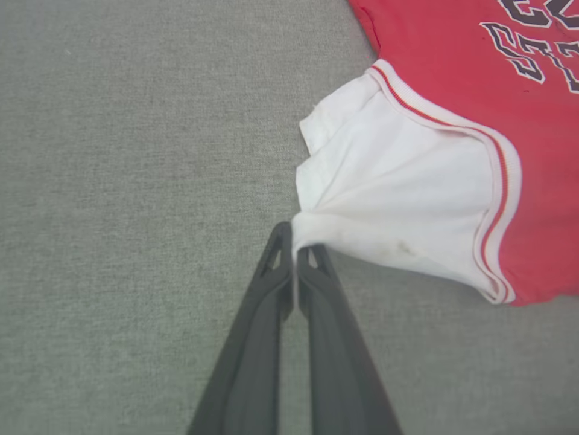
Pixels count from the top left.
Query: Is the spot at pixel x=3, y=123 less than 30 centimeters out from the lens? (yes/no)
Result: Yes
Query: Report the depth value at the spot at pixel x=578, y=249.
Result: 14.9 centimeters
Query: How much distance separates the camera from the spot at pixel x=409, y=360?
Result: 14.0 centimeters
